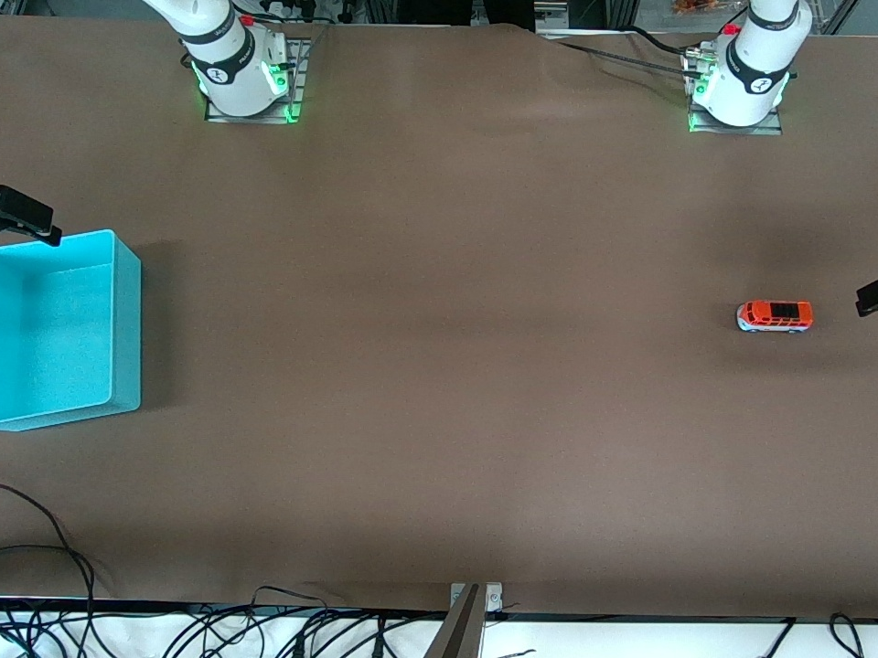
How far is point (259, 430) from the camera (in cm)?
104.4
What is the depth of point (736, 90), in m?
1.177
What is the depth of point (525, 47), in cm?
127.1
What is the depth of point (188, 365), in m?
1.085
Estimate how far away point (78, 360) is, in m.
1.081
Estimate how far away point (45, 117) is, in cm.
126.4
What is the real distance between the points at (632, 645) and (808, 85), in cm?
117.2
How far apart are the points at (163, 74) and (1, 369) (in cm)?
68.5
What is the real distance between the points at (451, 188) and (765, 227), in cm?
62.3
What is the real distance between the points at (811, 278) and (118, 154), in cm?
140.9
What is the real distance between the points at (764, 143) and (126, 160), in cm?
131.3
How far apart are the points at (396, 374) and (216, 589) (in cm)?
45.1
